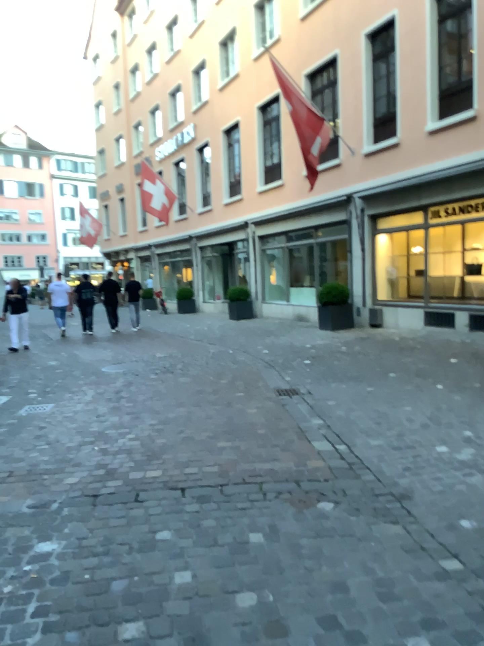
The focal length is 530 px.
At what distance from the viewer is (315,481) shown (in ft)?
11.2

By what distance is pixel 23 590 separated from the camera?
7.43 feet

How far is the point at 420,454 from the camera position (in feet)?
12.5

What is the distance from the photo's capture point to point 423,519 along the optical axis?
284 cm

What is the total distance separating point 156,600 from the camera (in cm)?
216

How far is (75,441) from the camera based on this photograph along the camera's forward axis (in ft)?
14.6

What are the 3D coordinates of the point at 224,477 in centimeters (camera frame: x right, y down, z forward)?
(-11, 107, 351)

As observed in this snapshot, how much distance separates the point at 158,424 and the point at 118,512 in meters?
1.81

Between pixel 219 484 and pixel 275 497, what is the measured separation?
0.40 meters

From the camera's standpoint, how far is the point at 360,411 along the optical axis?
487 cm

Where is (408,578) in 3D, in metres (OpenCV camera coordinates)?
(0.73, 1.14, 2.31)

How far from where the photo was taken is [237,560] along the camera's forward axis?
2447mm

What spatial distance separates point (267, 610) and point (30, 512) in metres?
1.70

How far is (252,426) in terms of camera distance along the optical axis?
4.63 meters

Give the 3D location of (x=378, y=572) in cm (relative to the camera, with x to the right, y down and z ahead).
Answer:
(61, 114, 235)
